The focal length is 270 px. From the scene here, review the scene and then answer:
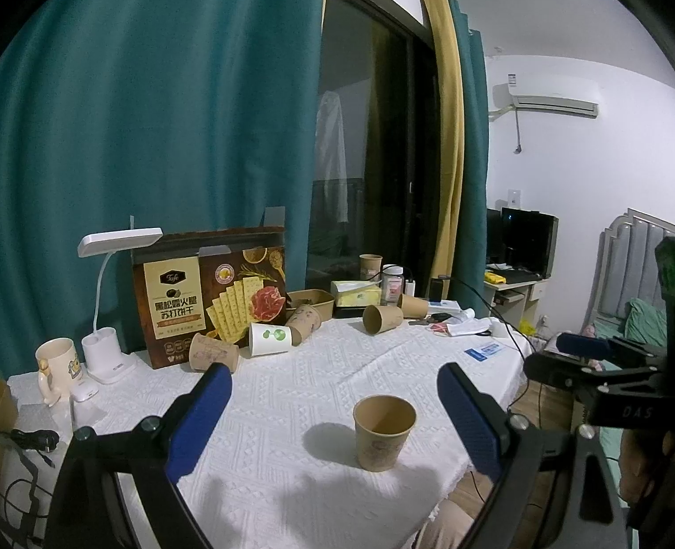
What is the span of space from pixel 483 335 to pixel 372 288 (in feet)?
1.089

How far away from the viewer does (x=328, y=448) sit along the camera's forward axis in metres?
0.309

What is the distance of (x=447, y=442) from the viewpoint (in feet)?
1.022

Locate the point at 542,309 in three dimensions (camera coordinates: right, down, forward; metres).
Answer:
(1.655, 0.257, 1.724)

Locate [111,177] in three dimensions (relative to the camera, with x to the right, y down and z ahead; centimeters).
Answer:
(-45.2, -20.4, 38.0)

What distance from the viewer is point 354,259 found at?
61.60 inches

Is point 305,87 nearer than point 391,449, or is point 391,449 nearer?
point 391,449

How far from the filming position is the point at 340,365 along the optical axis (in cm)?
51.6

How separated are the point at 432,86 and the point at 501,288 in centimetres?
110.1

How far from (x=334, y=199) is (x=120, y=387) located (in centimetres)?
147.0

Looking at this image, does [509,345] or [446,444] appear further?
[509,345]

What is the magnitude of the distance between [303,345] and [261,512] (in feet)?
1.312

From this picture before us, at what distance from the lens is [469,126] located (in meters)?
1.075

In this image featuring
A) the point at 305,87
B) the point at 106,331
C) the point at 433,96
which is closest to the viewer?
the point at 106,331

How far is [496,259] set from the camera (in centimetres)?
167.8

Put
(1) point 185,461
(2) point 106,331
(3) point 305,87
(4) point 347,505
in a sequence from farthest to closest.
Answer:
(3) point 305,87 > (2) point 106,331 > (4) point 347,505 > (1) point 185,461

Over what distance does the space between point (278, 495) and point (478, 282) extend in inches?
48.26

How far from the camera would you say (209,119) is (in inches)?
19.74

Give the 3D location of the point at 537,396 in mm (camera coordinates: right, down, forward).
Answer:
(1368, 800, 1335)

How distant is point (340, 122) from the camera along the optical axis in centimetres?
150.2

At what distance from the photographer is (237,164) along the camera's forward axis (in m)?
0.598

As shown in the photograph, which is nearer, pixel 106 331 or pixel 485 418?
pixel 485 418

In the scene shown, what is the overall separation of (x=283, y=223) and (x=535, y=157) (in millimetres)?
2169
